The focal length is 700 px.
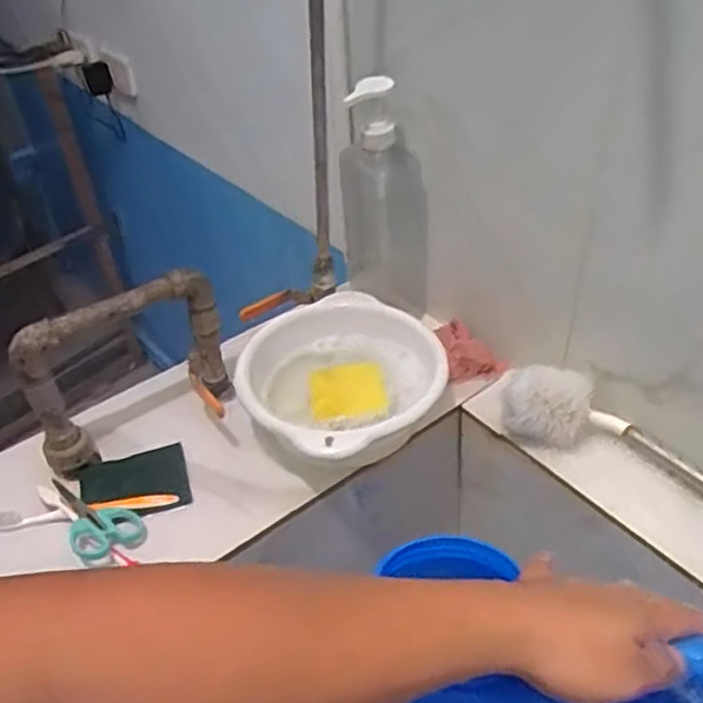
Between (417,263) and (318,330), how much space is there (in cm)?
15.5

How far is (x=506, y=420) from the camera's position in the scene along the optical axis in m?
0.688

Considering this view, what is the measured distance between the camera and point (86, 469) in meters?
0.696

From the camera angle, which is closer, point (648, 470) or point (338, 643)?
point (338, 643)

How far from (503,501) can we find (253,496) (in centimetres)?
26.1

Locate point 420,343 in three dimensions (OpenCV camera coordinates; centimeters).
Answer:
(7.3, -0.8, 73.4)

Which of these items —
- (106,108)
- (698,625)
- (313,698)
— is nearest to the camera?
(313,698)

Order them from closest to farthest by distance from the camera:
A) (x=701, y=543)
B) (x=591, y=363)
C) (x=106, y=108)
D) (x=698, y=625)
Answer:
(x=698, y=625), (x=701, y=543), (x=591, y=363), (x=106, y=108)

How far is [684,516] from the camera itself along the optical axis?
0.625 m

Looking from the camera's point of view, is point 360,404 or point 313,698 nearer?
point 313,698

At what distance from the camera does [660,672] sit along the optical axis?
38.8 cm

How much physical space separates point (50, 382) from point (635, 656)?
50.0cm

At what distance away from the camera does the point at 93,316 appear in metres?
0.632

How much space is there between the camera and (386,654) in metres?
0.337

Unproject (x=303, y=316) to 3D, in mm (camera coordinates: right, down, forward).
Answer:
(-53, -38, 766)

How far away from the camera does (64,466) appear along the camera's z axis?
666mm

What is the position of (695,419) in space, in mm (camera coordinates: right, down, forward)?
(307, 61, 625)

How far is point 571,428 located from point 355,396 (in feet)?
0.691

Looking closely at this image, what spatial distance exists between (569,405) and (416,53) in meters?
0.363

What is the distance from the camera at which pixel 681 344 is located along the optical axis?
59.5cm

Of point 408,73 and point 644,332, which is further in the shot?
point 408,73

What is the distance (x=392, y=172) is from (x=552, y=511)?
385 millimetres

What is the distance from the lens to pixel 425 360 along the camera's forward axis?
733 mm
